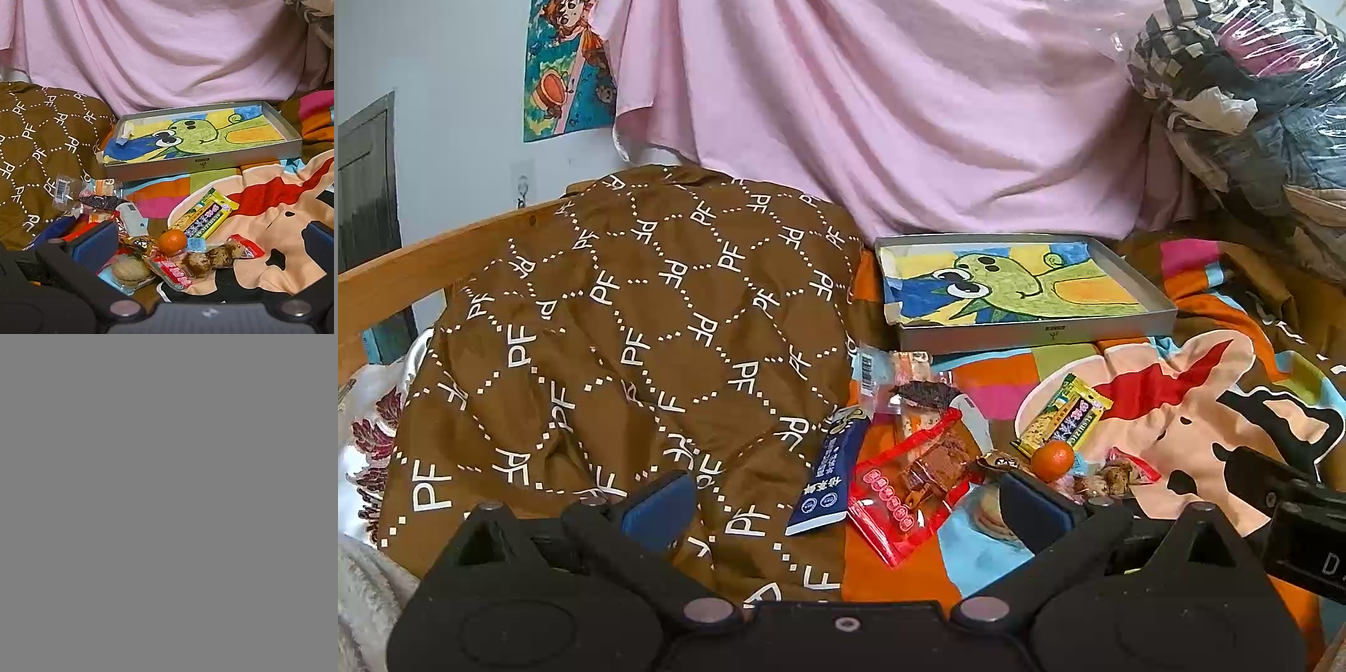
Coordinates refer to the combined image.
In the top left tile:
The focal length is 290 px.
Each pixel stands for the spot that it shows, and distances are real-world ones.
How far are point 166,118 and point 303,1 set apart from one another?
0.418 m

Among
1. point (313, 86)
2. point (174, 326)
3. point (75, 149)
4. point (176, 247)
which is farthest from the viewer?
point (313, 86)

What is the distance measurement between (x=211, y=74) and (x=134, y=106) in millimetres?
206

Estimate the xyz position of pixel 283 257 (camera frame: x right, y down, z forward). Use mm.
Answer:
(139, 112, 325)

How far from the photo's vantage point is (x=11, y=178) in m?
0.474

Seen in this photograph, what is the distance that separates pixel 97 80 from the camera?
691 millimetres

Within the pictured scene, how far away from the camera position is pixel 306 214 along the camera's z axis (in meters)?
0.367

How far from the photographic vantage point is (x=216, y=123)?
2.184 feet

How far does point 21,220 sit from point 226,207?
1.039 ft

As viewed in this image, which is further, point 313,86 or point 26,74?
point 26,74

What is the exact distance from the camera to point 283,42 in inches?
26.59

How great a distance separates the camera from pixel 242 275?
320mm

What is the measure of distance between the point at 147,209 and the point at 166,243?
0.333ft

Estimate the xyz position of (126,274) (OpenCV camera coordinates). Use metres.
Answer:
(-0.052, 0.129, 0.334)

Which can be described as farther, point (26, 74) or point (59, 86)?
point (26, 74)

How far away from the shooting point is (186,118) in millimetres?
702

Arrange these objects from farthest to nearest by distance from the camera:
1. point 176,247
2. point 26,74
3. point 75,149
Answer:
point 26,74 → point 75,149 → point 176,247

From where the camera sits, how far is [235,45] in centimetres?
66.5

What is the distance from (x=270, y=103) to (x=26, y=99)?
22.90 inches

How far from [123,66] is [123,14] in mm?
138

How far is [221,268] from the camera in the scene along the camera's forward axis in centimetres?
34.2

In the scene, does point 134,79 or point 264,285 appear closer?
point 264,285

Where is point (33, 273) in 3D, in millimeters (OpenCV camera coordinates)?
(-43, 33, 81)
